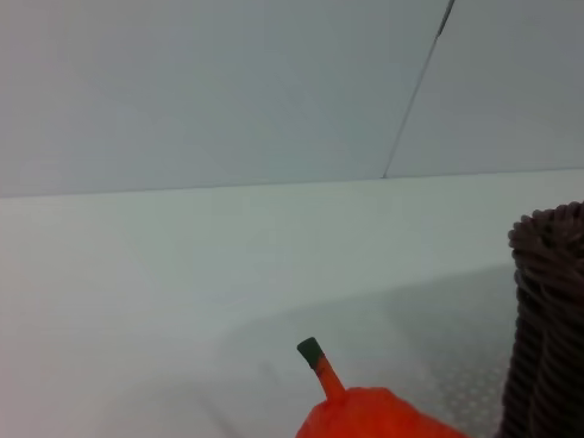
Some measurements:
**Where along the depth axis is the pale wall at pixel (186,41), counting from the camera?**
Around 44.8 cm.

**Say the depth of pixel (295,86).**
Around 51.3 cm.

**depth of pixel (475,282)**
Around 51.0 cm.

